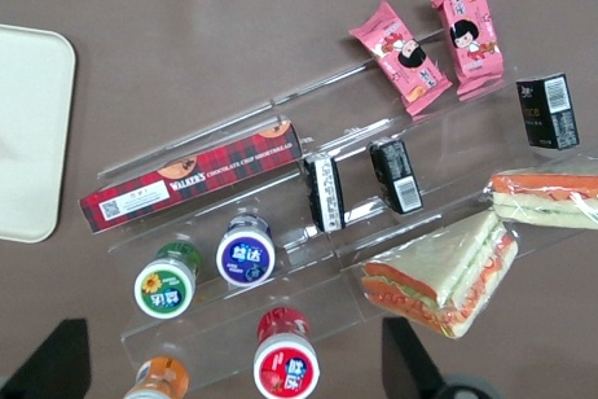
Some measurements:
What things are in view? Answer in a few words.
Sandwiches, boxes, small bottles, pink packets, clear rack, pale tray, gripper fingers
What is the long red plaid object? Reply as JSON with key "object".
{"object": "cookie box"}
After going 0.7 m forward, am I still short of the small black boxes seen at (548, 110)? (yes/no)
No.
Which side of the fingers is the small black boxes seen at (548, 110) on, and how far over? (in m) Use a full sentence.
Measured sideways from the fingers, the position of the small black boxes seen at (548, 110) is 0.281 m to the right.
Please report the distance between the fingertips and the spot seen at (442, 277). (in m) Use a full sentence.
The distance separating the spot seen at (442, 277) from the fingertips is 0.286 m.
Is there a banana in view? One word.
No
